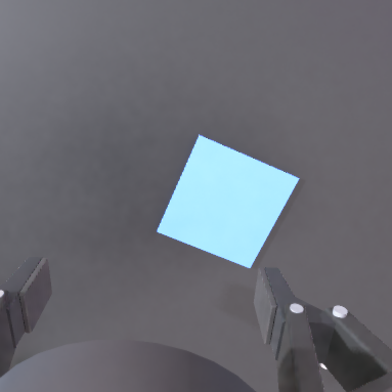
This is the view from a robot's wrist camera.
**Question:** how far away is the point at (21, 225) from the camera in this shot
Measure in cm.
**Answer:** ~20.0 centimeters

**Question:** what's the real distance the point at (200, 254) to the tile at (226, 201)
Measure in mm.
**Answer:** ~35 millimeters

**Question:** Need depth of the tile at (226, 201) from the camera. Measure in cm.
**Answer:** ~19.9 centimeters

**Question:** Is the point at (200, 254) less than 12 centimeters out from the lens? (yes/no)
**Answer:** no

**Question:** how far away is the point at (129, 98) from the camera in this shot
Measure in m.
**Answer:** ~0.183 meters

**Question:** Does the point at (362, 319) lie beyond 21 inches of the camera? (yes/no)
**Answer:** no

